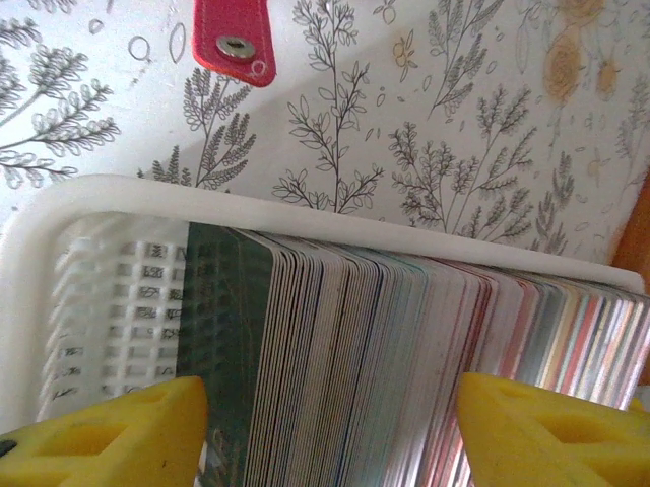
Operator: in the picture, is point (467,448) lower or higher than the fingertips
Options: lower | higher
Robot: lower
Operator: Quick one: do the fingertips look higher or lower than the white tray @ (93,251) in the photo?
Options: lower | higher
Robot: lower
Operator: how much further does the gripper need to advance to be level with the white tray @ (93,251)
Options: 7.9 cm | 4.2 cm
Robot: 4.2 cm
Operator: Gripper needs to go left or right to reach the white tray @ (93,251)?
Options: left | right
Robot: left
